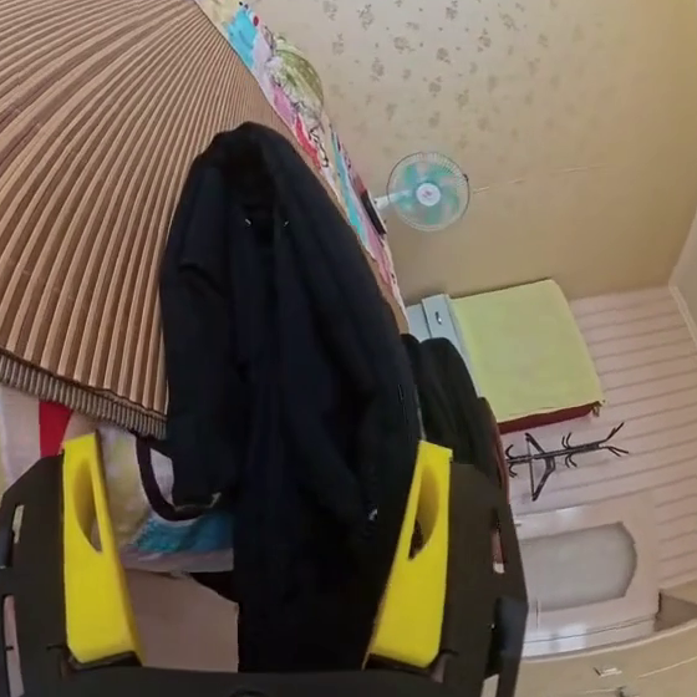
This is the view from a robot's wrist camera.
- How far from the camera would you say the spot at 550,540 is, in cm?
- 224.6 cm
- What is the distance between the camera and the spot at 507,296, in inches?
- 111.5 in
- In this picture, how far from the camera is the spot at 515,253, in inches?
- 100.3 in
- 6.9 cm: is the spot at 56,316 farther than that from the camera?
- yes
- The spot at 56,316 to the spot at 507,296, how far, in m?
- 3.086 m
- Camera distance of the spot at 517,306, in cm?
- 278.1 cm
